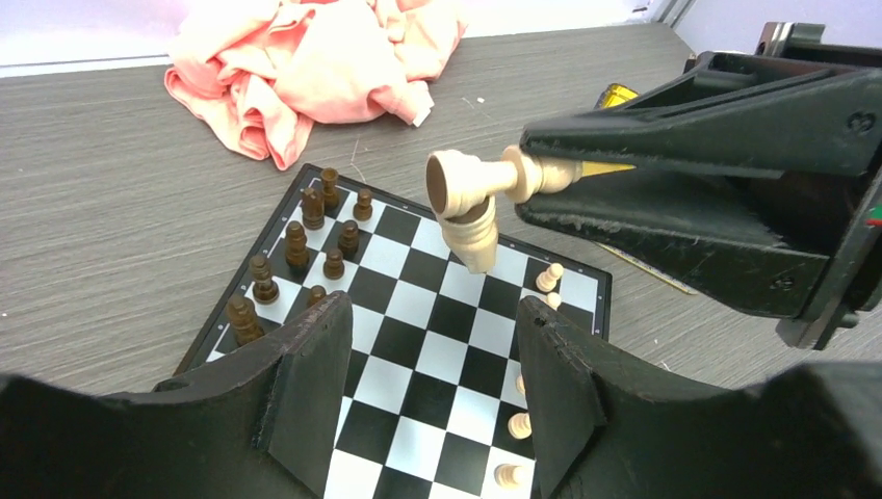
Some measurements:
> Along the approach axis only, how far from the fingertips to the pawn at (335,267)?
4.6 in in the pointing direction.
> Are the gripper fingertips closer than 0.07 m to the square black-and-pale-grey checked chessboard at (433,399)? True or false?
False.
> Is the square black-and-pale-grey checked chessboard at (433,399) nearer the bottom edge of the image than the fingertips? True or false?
True.
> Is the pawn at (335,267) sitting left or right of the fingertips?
Looks like left.
